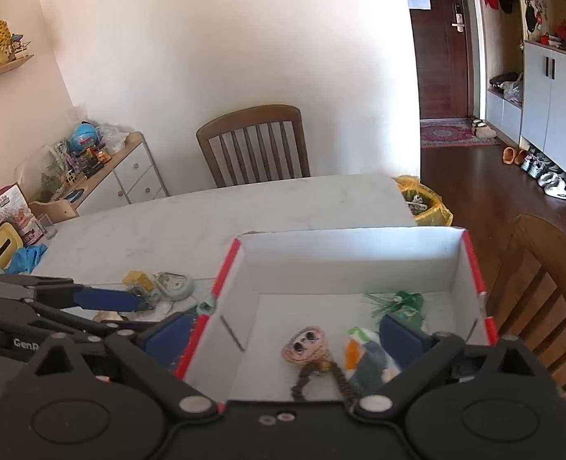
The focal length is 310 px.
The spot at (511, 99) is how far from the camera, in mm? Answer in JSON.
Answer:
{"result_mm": 1820}
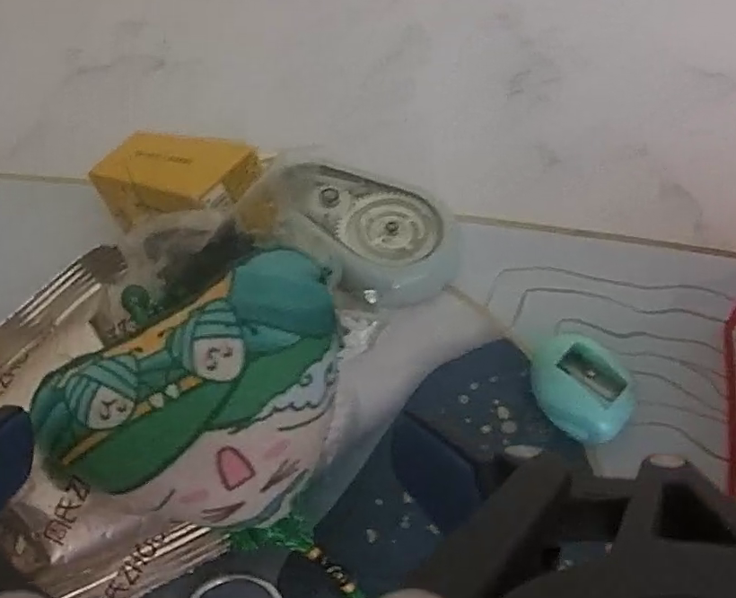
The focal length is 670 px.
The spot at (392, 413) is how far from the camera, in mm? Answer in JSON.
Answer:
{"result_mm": 219}
